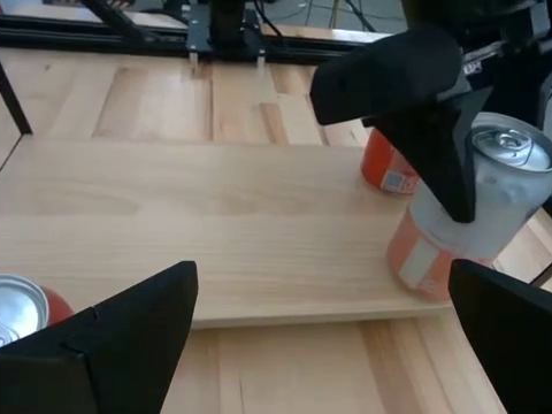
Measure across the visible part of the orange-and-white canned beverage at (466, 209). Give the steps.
Real size ≈ 13.6 cm
Endpoints: (402, 282), (536, 130)
Apparent size = sqrt((536 - 402)^2 + (282 - 130)^2) = 203 px
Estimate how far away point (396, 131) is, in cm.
20.3
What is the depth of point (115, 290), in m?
0.253
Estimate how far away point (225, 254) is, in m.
0.287
